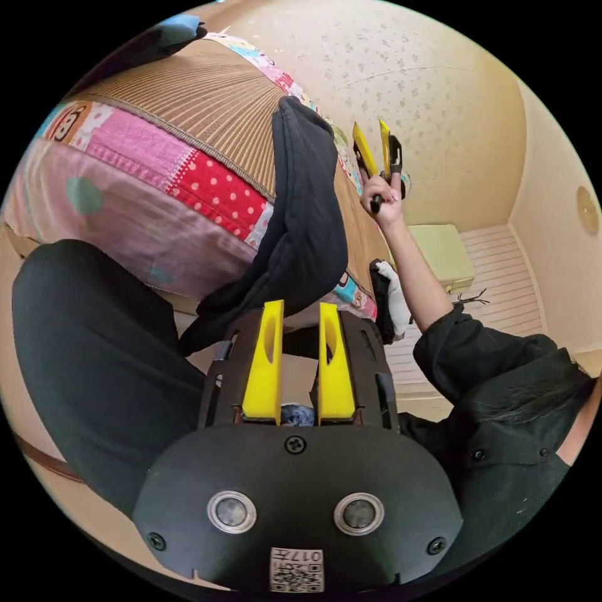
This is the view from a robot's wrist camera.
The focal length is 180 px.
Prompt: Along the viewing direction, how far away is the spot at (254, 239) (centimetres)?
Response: 19.8 cm

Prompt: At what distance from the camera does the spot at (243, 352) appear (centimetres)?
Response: 8.3 cm

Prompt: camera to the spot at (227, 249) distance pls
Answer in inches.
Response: 7.8 in

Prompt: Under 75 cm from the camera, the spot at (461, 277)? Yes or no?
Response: No

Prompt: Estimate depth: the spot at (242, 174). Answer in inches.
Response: 5.9 in

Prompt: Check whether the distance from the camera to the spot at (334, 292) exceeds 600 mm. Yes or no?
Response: No

